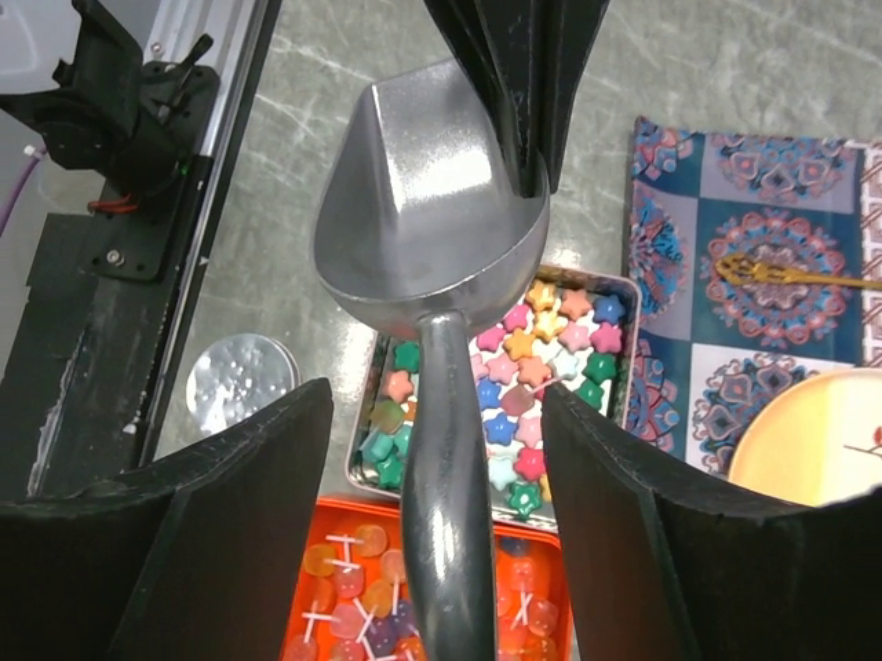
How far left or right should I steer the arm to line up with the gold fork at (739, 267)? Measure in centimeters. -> 22.2 cm to the right
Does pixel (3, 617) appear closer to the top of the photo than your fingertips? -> No
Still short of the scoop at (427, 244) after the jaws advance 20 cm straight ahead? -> No
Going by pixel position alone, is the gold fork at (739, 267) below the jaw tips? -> No
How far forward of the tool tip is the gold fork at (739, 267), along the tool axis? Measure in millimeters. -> 217 mm
